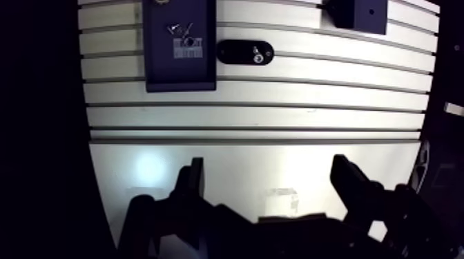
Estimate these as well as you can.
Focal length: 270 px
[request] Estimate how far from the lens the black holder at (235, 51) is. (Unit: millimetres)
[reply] 455 mm
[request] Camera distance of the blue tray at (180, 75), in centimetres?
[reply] 47.1 cm
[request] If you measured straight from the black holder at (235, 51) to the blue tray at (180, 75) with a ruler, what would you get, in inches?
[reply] 4.2 in
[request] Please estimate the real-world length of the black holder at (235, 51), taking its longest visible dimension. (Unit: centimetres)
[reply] 10.2 cm
